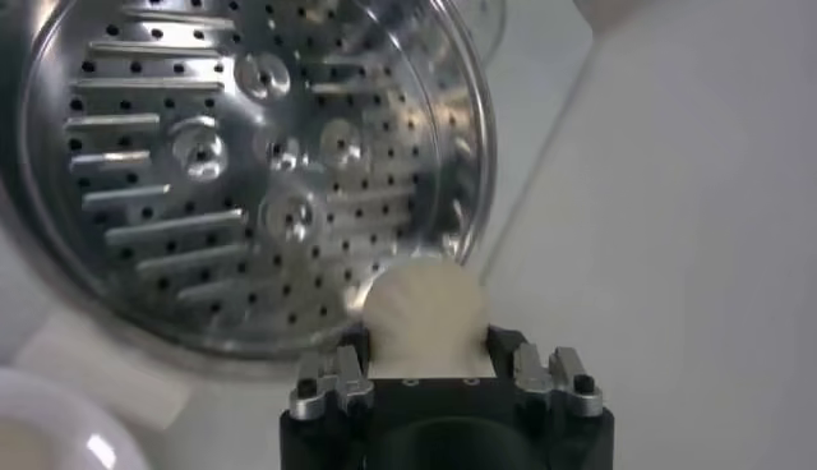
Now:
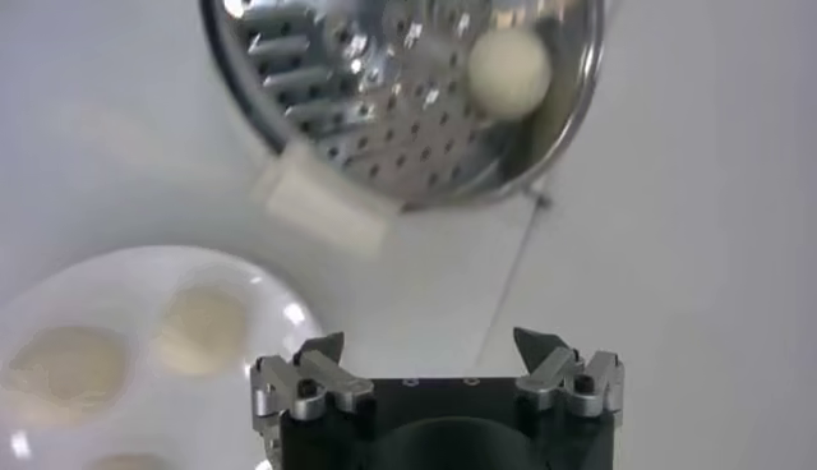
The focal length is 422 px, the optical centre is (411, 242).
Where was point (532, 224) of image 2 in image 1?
hidden
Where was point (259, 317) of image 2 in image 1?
[75, 450]
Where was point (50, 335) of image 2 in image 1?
out of view
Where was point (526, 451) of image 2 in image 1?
on the gripper
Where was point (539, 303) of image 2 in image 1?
hidden
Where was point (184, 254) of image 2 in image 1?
out of view
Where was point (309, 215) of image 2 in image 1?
[75, 375]
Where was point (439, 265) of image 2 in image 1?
hidden
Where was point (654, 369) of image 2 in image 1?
out of view
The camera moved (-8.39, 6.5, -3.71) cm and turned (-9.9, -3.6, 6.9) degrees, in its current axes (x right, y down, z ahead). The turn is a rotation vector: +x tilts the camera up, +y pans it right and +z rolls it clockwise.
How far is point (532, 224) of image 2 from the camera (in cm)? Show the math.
Same point in image 1: hidden, so can't triangulate
Depth by eye: about 59.0 cm
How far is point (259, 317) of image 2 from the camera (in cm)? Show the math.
Same point in image 1: (75, 450)
Lens distortion: small
Without the rotation = (75, 450) rotated by (9.9, 3.6, -6.9) degrees = (157, 391)
Parallax in x = 157 - 259 = -102 px
Pixels from centre = 157 - 411 = -254 px
Depth = (focal length * move right - pixels from centre * move ahead) / parallax = (422 * (-8.39) - (-254) * (-3.71)) / (-102) = (-3540.58 - 942.34) / (-102) = -4482.92 / (-102) = 44.0 cm
